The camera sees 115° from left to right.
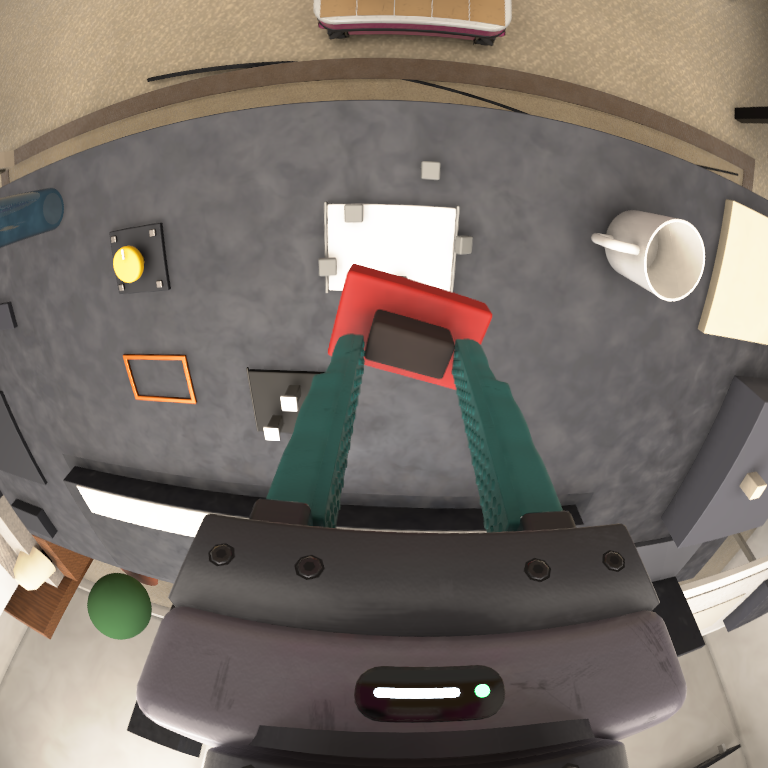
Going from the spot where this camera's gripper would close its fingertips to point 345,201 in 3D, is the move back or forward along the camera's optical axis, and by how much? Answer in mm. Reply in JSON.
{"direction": "forward", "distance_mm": 217}

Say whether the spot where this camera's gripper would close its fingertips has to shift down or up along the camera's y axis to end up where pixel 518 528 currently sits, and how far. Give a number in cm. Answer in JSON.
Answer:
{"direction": "down", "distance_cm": 4.5}

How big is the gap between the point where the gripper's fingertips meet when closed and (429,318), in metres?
0.020

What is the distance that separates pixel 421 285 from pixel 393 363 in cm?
4.2

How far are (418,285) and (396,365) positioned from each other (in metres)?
0.041

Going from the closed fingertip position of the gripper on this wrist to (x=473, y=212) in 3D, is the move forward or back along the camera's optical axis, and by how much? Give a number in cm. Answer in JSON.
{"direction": "forward", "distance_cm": 21.7}

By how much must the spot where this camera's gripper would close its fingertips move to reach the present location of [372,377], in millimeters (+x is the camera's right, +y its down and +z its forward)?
(-26, 5, 326)

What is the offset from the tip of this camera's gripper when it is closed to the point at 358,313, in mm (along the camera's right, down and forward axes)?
(-23, -19, 5)

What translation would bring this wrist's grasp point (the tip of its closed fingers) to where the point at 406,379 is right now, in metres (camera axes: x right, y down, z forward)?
(0.018, 0.008, 0.325)

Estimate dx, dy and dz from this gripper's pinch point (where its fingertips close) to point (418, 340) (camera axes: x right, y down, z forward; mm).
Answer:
(3, -5, -11)

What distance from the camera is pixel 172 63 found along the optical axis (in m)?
0.786

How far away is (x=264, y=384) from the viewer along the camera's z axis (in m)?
0.495

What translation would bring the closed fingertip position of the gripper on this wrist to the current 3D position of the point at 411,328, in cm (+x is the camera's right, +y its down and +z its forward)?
(0.1, -1.0, -0.8)

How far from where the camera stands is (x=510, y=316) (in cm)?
44.4

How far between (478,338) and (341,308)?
0.066 m

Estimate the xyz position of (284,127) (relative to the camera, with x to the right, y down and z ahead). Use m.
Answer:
(-0.108, -0.280, 0.342)

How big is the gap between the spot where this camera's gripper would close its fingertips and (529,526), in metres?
0.106

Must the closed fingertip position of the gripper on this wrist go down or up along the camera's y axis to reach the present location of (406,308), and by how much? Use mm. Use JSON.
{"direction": "up", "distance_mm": 21}

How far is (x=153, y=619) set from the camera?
8.062 feet

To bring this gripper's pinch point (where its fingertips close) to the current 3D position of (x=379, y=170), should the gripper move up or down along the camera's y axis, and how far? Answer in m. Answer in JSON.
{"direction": "up", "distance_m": 0.216}
